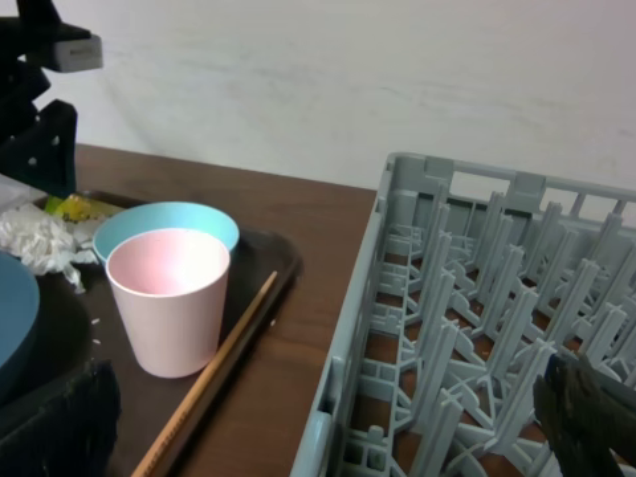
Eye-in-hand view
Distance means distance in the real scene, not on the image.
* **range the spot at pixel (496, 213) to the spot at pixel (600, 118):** 23 centimeters
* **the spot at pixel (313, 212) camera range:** 54 centimeters
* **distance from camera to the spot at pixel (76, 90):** 63 centimeters
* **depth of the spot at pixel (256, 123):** 61 centimeters
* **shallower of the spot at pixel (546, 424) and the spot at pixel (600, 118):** the spot at pixel (546, 424)
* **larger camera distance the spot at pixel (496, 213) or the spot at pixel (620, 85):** the spot at pixel (620, 85)
